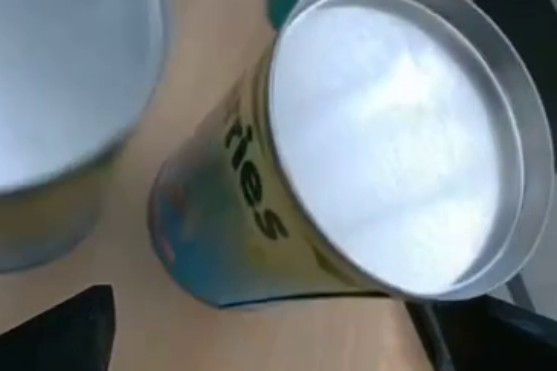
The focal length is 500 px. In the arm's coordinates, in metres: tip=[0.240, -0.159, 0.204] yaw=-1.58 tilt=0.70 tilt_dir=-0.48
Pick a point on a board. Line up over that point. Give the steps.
Board: pixel (211, 368)
Where the gripper would land: (289, 304)
Error right in the image ≈ 0.005 m (as if seen from straight overhead; perspective puts the point's pixel left of the landing spot)
Error up in the image ≈ -0.016 m
Image right, in the arm's axes = (cos(yaw), sin(yaw)) = (cos(-1.58), sin(-1.58)) = (-0.009, -1.000)
Image up, in the arm's axes = (-sin(yaw), cos(yaw)) = (1.000, -0.009)
Move = error right × image right + error up × image up = 0.005 × (-0.009, -1.000) + (-0.016) × (1.000, -0.009) = (-0.016, -0.005) m
New position = tip + move = (0.240, -0.159) + (-0.016, -0.005) = (0.224, -0.164) m
Distance to move = √((-0.016)² + (-0.005)²) = 0.017 m
Already lined up (within 0.02 m)? 0.017 < 0.02, so yes
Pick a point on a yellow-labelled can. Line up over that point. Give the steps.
Yellow-labelled can: pixel (396, 170)
Where the gripper would land: (289, 304)
Error right in the image ≈ 0.010 m
Error up in the image ≈ 0.022 m
Image right, in the arm's axes = (cos(yaw), sin(yaw)) = (cos(-1.58), sin(-1.58)) = (-0.009, -1.000)
Image up, in the arm's axes = (-sin(yaw), cos(yaw)) = (1.000, -0.009)
Move = error right × image right + error up × image up = 0.010 × (-0.009, -1.000) + 0.022 × (1.000, -0.009) = (0.022, -0.010) m
New position = tip + move = (0.240, -0.159) + (0.022, -0.010) = (0.262, -0.169) m
Distance to move = √(0.022² + (-0.010)²) = 0.024 m
Already lined up (within 0.02 m)? 0.024 ≥ 0.02, so no
